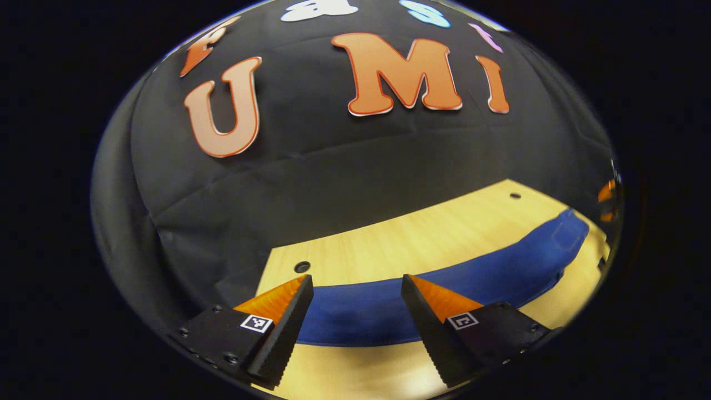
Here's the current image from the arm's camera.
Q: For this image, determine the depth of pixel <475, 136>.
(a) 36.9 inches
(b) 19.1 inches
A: (b) 19.1 inches
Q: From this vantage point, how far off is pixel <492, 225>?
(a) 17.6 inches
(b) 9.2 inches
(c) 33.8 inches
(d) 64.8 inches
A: (a) 17.6 inches
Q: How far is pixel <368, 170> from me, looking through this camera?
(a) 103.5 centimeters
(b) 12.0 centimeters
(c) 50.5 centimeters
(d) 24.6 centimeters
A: (c) 50.5 centimeters
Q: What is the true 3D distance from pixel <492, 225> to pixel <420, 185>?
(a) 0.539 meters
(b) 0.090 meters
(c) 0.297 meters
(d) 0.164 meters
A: (c) 0.297 meters
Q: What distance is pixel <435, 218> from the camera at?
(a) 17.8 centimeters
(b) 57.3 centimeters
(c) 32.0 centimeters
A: (b) 57.3 centimeters
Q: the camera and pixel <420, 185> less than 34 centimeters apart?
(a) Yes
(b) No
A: (b) No
